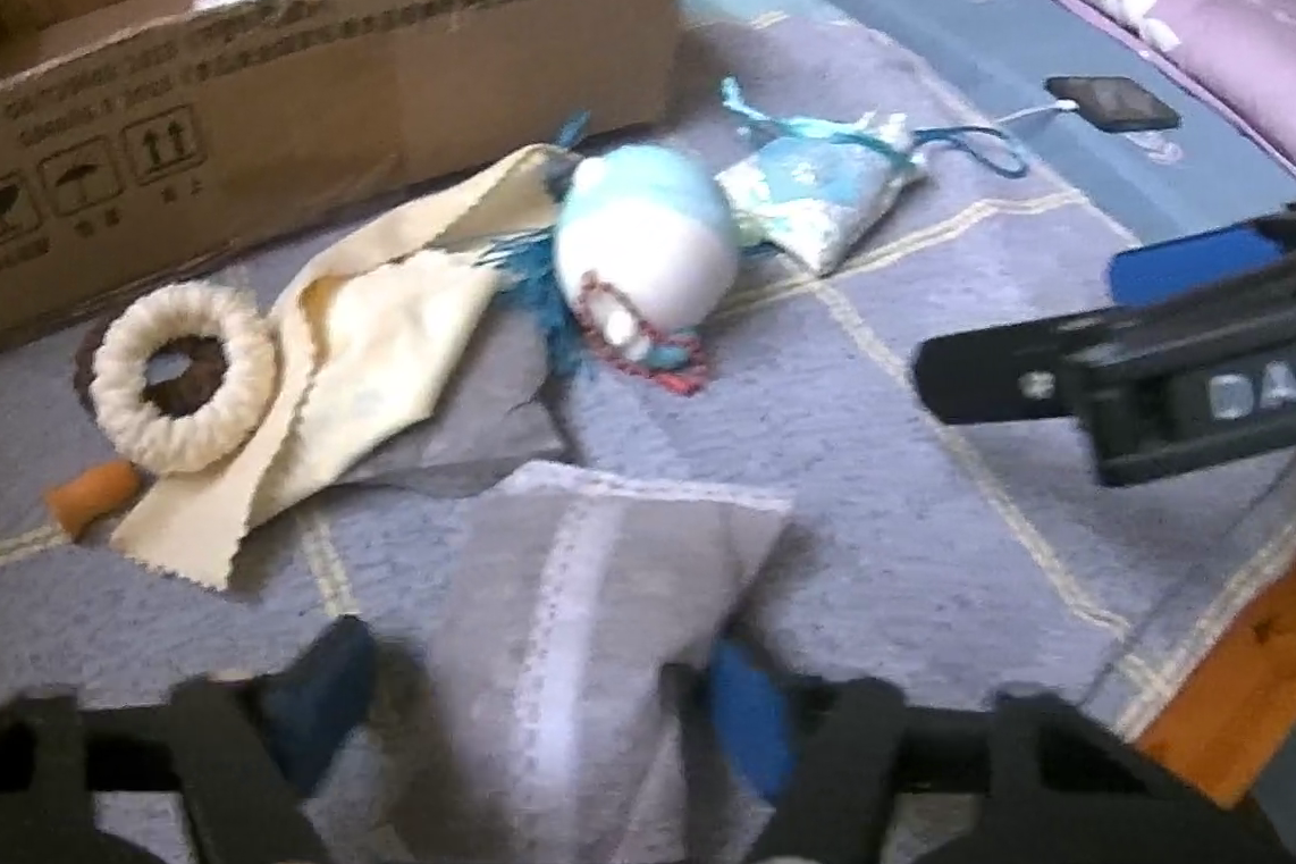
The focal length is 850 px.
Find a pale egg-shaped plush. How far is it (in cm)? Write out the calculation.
Position in the image: (647, 217)
Opposite edges: (562, 207), (738, 264)
Size in pixels = √((738 - 562)² + (264 - 207)²) = 185 px
True size ≈ 4.4 cm
Depth = focal length × true size / size in pixels = 850 × 4.4 / 185 = 20.2 cm
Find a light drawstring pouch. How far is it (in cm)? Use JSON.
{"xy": [823, 182], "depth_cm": 23.8}
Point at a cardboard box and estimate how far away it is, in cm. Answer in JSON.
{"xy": [67, 135], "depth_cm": 18.2}
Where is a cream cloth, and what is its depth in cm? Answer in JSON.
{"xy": [376, 325], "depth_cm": 18.7}
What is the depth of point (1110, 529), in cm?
18.0
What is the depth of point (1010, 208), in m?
0.259
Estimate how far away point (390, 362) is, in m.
0.182
